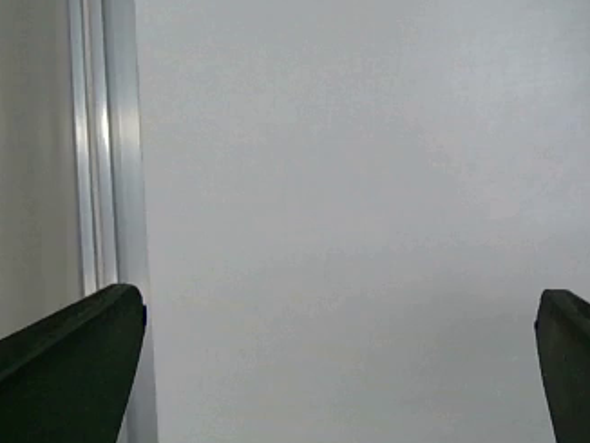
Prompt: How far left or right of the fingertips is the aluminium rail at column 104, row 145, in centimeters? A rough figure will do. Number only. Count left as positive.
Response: 18

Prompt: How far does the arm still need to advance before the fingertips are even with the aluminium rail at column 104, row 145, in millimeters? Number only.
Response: 289

